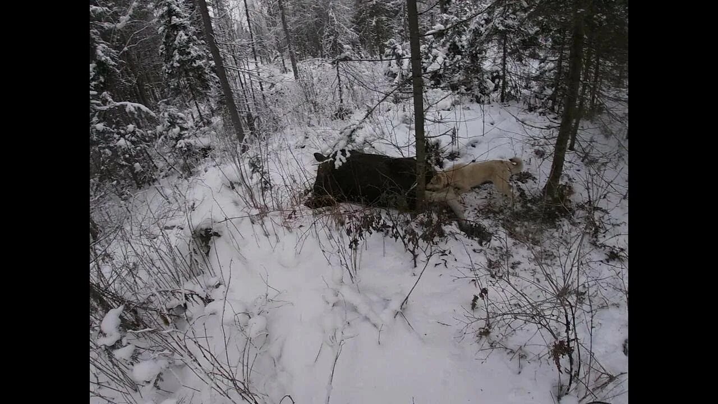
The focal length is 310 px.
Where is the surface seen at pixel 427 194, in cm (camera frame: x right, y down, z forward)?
(86, -10, 392)

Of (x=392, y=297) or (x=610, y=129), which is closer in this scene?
(x=392, y=297)

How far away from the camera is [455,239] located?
3.54m

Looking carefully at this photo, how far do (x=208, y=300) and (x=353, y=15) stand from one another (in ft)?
71.9

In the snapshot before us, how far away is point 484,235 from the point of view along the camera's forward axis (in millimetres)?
3586

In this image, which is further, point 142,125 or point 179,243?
point 142,125

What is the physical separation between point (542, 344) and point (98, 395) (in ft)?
9.95

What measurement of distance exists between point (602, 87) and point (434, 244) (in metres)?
2.71

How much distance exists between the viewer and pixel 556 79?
162 inches

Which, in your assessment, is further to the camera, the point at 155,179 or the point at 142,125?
the point at 142,125

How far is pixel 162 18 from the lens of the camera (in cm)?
1085

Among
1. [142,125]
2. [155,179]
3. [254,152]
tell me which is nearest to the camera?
[254,152]

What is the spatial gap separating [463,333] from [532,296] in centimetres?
86

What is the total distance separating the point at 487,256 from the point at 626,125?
173 centimetres

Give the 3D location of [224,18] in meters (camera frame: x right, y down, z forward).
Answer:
(-5.26, -7.16, 12.14)

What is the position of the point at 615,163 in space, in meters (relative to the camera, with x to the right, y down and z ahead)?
(3.33, -0.51, 4.05)

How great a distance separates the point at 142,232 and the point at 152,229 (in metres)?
0.68

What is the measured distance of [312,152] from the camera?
5891 mm

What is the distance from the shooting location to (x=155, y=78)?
57.4 ft

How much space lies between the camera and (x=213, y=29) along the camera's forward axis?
920cm

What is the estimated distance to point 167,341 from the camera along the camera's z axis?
7.16 feet

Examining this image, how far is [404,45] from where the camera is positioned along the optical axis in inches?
390

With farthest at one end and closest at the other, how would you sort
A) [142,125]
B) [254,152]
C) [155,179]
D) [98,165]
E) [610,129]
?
1. [142,125]
2. [155,179]
3. [98,165]
4. [254,152]
5. [610,129]
